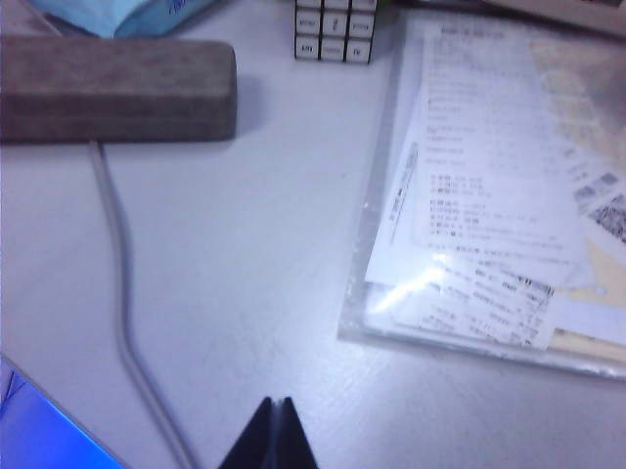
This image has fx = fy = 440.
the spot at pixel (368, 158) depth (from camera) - 26cm
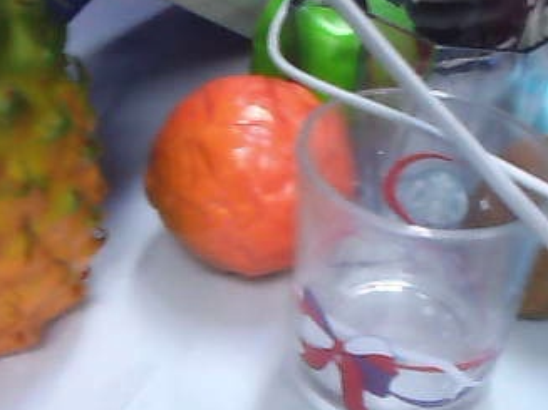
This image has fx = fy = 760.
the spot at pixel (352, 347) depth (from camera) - 23cm
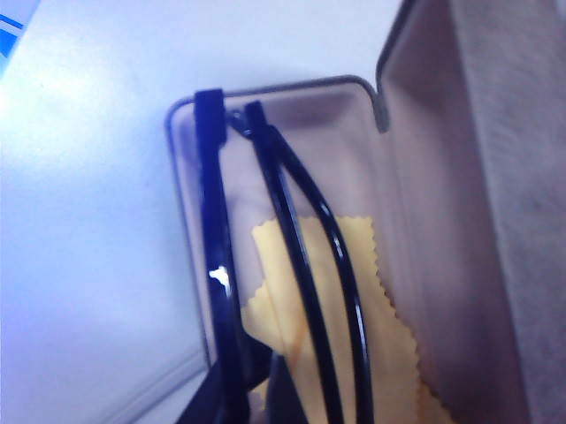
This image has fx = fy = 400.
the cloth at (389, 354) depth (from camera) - 13cm
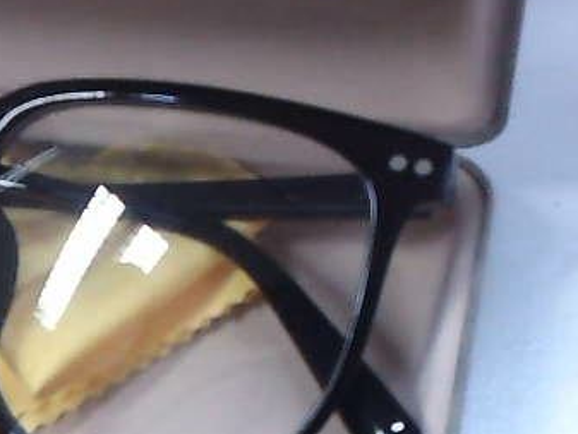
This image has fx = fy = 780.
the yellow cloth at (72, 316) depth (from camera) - 10cm
